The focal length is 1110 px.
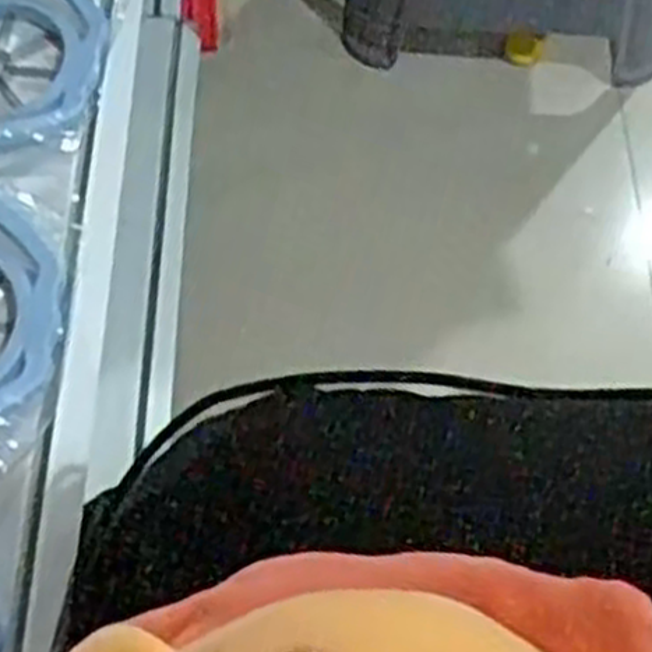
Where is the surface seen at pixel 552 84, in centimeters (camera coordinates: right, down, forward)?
(26.5, -28.4, 129.9)

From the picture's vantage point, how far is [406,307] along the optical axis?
4.519ft

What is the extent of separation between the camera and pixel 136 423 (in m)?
1.017

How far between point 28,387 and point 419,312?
2.768 ft

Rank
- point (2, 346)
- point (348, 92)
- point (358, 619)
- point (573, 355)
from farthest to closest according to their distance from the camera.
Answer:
point (348, 92) → point (573, 355) → point (2, 346) → point (358, 619)

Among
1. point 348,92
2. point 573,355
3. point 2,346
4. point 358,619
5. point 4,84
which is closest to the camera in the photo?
point 358,619

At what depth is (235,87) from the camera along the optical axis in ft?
4.235

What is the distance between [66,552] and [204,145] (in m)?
0.771

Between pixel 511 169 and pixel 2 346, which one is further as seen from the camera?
pixel 511 169

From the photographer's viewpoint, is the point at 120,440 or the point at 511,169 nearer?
the point at 120,440

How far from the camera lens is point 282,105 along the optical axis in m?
1.305

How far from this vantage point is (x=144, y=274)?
104.7cm

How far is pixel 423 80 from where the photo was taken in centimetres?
127.6

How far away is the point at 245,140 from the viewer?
50.54 inches

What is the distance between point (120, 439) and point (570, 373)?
46.5cm

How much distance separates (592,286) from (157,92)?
512 millimetres

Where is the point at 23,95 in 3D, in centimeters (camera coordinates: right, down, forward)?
(-19.2, -14.7, 70.6)

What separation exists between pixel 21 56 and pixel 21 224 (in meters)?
0.145

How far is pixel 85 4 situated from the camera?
726 mm

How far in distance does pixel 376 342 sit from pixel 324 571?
3.737 feet

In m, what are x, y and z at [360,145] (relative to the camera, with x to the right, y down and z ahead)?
(0.041, -0.210, 1.290)

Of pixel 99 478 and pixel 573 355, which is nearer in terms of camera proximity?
pixel 99 478

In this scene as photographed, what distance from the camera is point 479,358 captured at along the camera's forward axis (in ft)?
3.802
